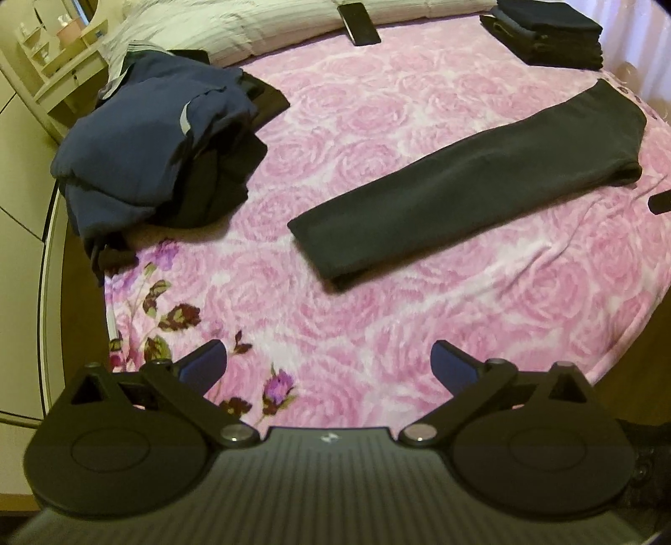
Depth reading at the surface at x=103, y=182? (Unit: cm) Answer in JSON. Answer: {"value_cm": 37.4}
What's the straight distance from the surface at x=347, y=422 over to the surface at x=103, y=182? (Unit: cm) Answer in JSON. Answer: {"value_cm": 47.2}
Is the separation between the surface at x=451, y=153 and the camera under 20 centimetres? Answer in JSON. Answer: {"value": false}
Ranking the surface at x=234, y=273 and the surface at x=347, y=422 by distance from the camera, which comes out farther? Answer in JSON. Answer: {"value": "surface at x=234, y=273"}
